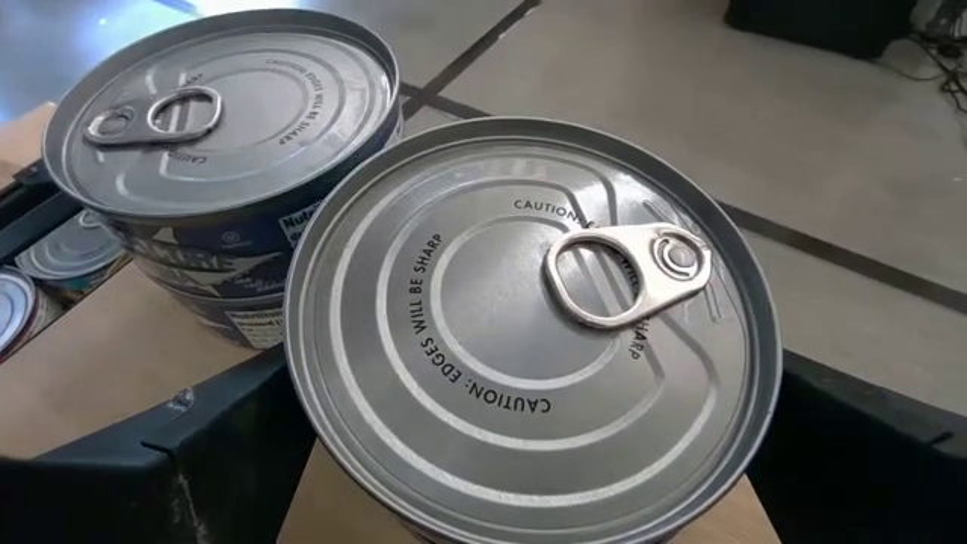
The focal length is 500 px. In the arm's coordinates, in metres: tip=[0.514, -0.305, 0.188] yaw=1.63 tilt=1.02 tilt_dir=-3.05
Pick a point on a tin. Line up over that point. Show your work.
Tin: pixel (532, 333)
Going straight down, the gripper lands at: (529, 354)
Gap right in the image ≈ -0.001 m
Gap up in the image ≈ -0.009 m, after correcting for the viewing angle (in raw pixels, the point is above the landing spot)
Image right, in the arm's axes = (cos(yaw), sin(yaw)) = (cos(1.63), sin(1.63)) = (-0.059, 0.998)
Image up, in the arm's axes = (-sin(yaw), cos(yaw)) = (-0.998, -0.059)
Move = gap right × image right + gap up × image up = -0.001 × (-0.059, 0.998) + (-0.009) × (-0.998, -0.059) = (0.009, 0.000) m
Target = tip + move = (0.514, -0.305) + (0.009, 0.000) = (0.523, -0.305) m
Length of the move = √(0.009² + 0.000²) = 0.009 m
Lined up before moving (within 0.02 m)? 0.009 < 0.02, so yes
